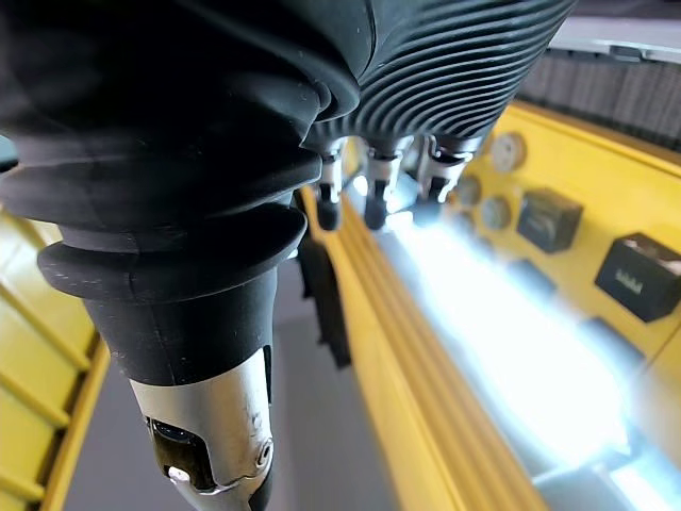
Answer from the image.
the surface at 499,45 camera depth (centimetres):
8
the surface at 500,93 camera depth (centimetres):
10
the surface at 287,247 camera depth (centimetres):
7
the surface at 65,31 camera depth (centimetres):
4
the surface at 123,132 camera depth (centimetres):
5
